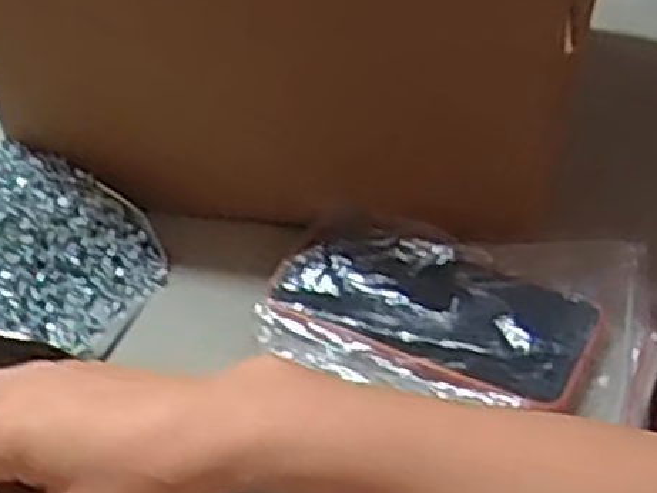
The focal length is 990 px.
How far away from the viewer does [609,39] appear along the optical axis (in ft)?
2.26

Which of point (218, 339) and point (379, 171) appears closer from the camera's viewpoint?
point (218, 339)

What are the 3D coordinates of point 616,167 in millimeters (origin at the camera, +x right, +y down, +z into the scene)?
(200, -55, 700)

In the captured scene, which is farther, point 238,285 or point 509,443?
point 238,285

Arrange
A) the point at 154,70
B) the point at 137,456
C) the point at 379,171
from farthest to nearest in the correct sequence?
the point at 379,171 > the point at 154,70 > the point at 137,456

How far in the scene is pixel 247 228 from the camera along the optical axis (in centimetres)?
56.4

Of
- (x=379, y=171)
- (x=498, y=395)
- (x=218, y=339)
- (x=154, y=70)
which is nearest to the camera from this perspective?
(x=498, y=395)

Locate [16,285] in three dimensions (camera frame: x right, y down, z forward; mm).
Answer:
(-162, 20, 507)

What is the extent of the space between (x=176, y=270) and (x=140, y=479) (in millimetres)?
197

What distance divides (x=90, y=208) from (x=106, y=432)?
0.665 ft

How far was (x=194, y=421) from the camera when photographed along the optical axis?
1.208ft

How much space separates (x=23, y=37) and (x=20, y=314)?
0.498 ft

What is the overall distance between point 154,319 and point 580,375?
0.714 feet

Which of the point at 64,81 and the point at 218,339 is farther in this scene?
the point at 64,81

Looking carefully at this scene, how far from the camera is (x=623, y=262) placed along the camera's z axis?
503 millimetres

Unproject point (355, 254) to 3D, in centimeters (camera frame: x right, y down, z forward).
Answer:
(1.4, 0.4, 51.1)

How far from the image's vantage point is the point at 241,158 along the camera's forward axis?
0.60 m

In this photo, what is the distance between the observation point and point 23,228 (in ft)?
1.71

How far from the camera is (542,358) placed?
17.73 inches

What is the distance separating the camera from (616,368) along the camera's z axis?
45.1cm

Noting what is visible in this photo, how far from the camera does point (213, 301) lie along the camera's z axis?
0.52 meters

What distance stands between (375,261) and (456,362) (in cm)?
7.3

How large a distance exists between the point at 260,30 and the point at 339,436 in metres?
0.24
